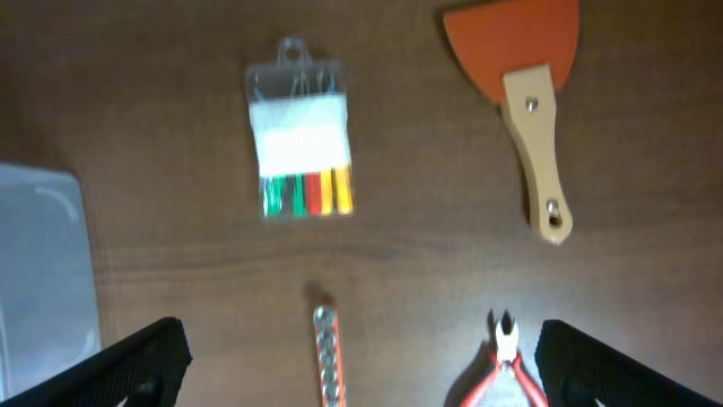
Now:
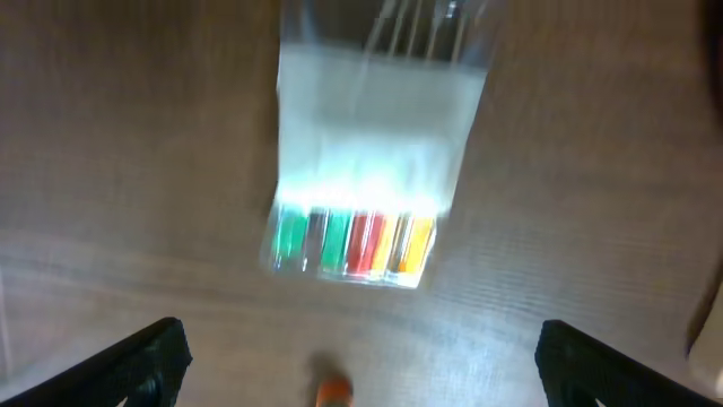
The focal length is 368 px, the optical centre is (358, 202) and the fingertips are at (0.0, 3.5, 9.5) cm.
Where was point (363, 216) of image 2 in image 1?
[307, 175]
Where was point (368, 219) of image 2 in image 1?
[311, 176]
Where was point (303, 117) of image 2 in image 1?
[266, 133]
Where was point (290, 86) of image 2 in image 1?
[257, 121]
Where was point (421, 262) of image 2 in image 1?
[349, 195]
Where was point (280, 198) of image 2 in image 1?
[262, 176]
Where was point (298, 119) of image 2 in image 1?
[264, 135]
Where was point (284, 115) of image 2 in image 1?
[256, 137]
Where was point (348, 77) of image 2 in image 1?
[281, 109]
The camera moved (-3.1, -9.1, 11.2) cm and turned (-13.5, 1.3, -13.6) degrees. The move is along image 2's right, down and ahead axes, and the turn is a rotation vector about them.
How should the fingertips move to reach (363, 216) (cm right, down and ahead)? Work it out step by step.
In image 1: (307, 175)
Lens distortion: small
Without the rotation = (307, 175) rotated by (13.5, -1.3, 13.6) degrees = (315, 72)
Shift in y = 72 - 216 = -144 px
Pixels from centre = 72 - 202 = -130 px
Depth = (focal length · move down - pixels from centre · move ahead) / shift = (368 · (-9.1) - (-130) · 11.2) / (-144) = (-3348.8 - (-1456)) / (-144) = -1892.8 / (-144) = 13.1 cm
Right of the camera = (x - centre x) · depth / focal length = (363 - 358) · 13.1 / 368 = 0.2 cm
Down from the camera = (y - centre y) · depth / focal length = (216 - 202) · 13.1 / 368 = 0.5 cm
From the fingertips = (right, down, depth) - fingertips = (0.2, 0.5, 13.1) - (0.0, 3.5, 9.5) = (0.2, -3.0, 3.6) cm
Would the fingertips close on that exact spot? no
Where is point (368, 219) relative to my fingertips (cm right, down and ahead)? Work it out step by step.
In image 1: (311, 176)
Lens distortion: small
Without the rotation = (311, 176) rotated by (13.5, -1.3, 13.6) degrees = (318, 74)
Shift in y = 74 - 219 = -145 px
Pixels from centre = 74 - 202 = -128 px
Depth = (focal length · move down - pixels from centre · move ahead) / shift = (368 · (-9.1) - (-128) · 11.2) / (-145) = (-3348.8 - (-1433.6)) / (-145) = -1915.2 / (-145) = 13.2 cm
Right of the camera = (x - centre x) · depth / focal length = (368 - 358) · 13.2 / 368 = 0.4 cm
Down from the camera = (y - centre y) · depth / focal length = (219 - 202) · 13.2 / 368 = 0.6 cm
From the fingertips = (right, down, depth) - fingertips = (0.4, 0.6, 13.2) - (0.0, 3.5, 9.5) = (0.4, -2.9, 3.7) cm
Would the fingertips close on that exact spot? no
